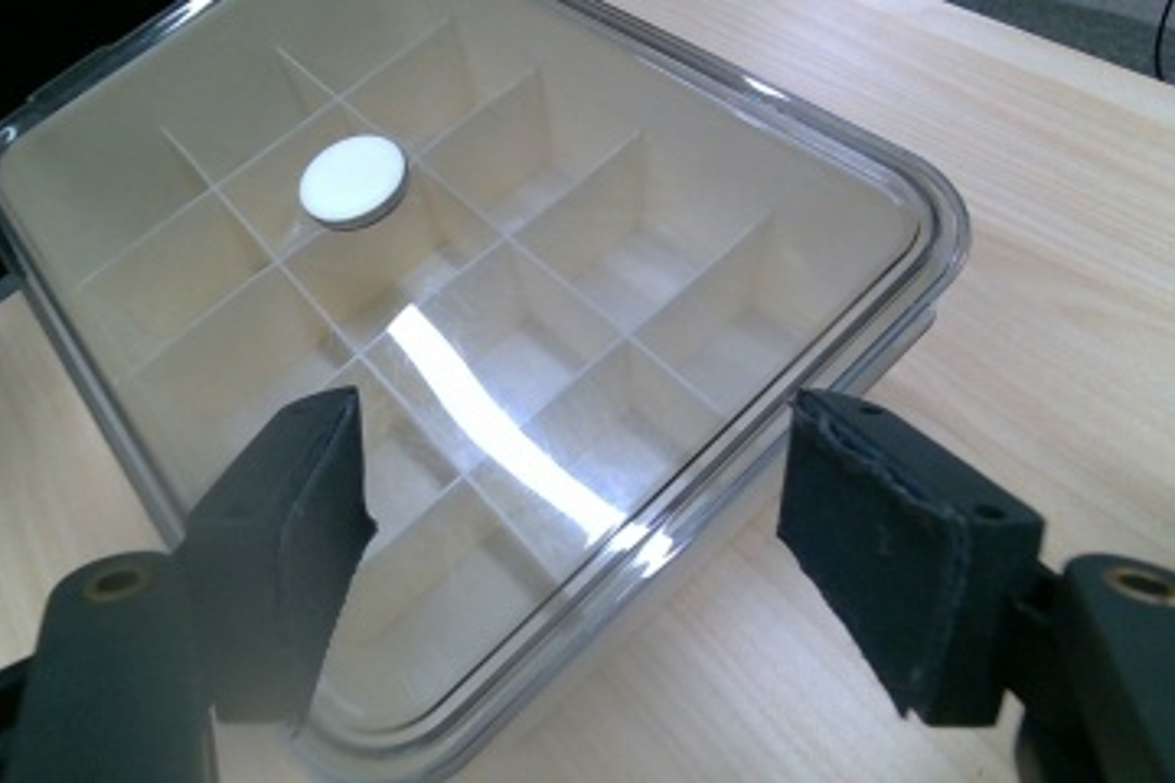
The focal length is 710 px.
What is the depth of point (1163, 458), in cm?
21.1
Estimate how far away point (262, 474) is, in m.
0.08
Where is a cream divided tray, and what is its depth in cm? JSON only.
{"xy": [657, 252], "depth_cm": 27.7}
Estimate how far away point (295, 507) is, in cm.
7.5
